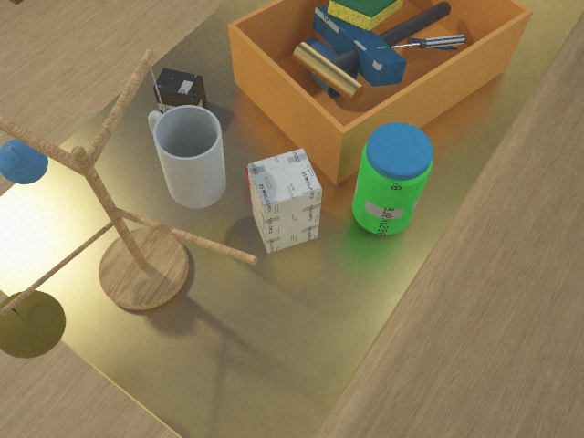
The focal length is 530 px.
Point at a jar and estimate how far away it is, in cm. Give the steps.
Position in the image: (391, 177)
Edges: (359, 165), (422, 190)
Span in the image = sqrt((422 - 359)^2 + (190 - 165)^2) = 68 px
True span: about 8.3 cm
Distance = focal length * true span / span in the image = 530 * 8.3 / 68 = 64.7 cm
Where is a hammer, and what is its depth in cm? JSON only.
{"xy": [352, 58], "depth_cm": 74.1}
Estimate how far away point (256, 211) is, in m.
0.699
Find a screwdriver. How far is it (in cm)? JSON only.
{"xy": [437, 42], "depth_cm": 81.3}
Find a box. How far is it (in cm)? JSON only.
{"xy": [285, 199], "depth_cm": 62.3}
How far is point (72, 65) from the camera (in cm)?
201.2
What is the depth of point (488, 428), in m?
1.371
